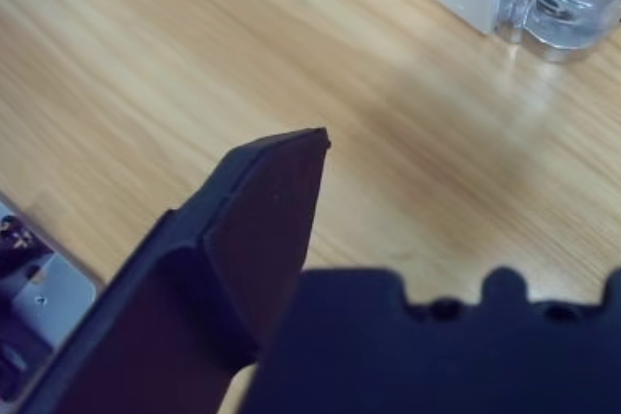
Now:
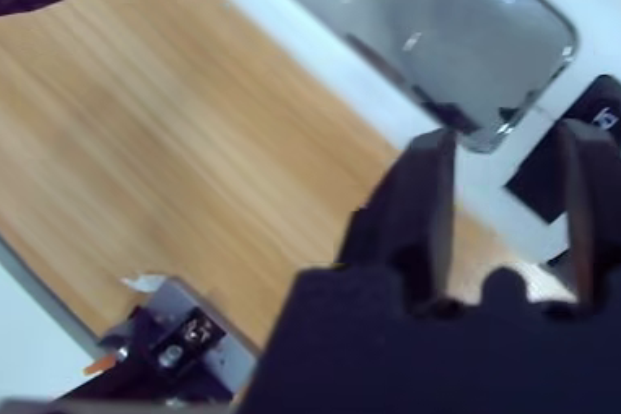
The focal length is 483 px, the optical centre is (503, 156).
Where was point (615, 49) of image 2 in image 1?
out of view
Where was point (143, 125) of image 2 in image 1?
out of view
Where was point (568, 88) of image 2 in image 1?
out of view
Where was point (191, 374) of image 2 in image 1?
out of view
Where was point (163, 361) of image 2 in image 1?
out of view
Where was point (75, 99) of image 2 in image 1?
out of view
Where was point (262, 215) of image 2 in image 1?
[128, 90]
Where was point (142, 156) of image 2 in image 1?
out of view
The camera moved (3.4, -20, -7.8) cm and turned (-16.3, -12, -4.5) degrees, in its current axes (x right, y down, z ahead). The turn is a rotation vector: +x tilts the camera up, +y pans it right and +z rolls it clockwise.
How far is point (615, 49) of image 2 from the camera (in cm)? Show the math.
Same point in image 1: out of view, so can't triangulate
Estimated depth ≈ 14.4 cm
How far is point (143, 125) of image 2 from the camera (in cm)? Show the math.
Same point in image 1: out of view, so can't triangulate
Estimated depth ≈ 41.1 cm
